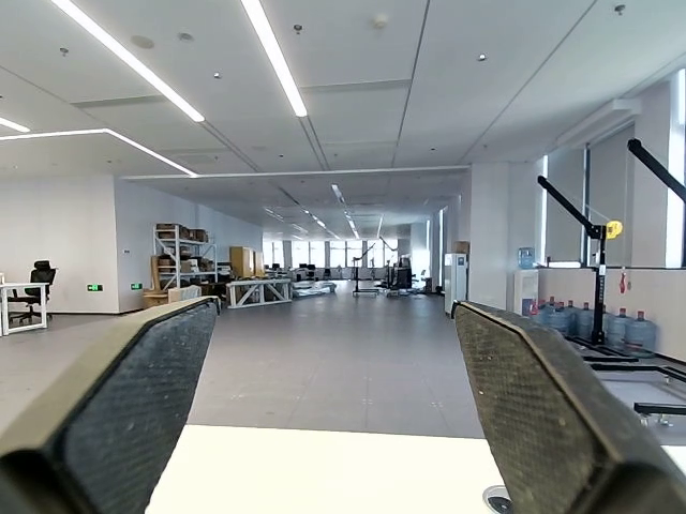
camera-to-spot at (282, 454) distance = 38.3 centimeters
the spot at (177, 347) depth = 7.8 centimeters
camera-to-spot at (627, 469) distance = 5.0 centimeters
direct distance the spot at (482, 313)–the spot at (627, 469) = 4.0 centimeters
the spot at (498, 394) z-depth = 7.5 centimeters
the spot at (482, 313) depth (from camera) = 8.3 centimeters
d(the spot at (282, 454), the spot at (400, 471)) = 13.6 centimeters
